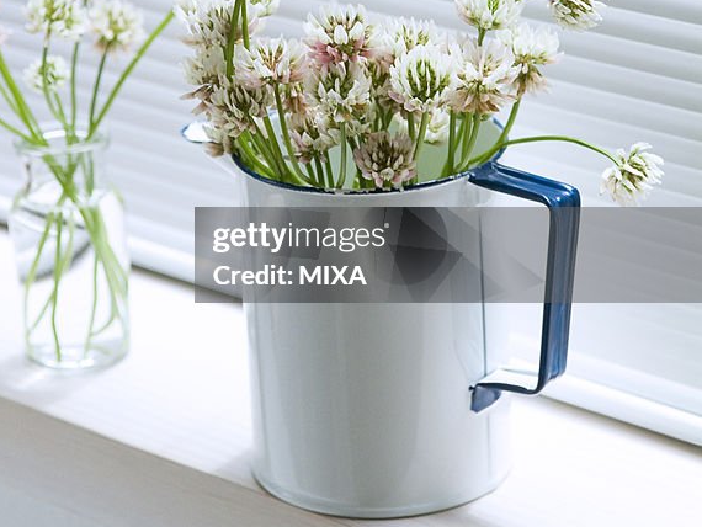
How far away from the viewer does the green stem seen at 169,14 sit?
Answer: 85.0 cm
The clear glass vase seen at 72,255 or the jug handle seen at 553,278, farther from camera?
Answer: the clear glass vase
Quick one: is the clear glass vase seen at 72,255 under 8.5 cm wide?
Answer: yes
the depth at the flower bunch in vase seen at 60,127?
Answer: 90.6 cm
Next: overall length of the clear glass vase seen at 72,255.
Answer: 9.4 cm
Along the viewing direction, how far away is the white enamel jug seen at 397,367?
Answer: 71.1 cm
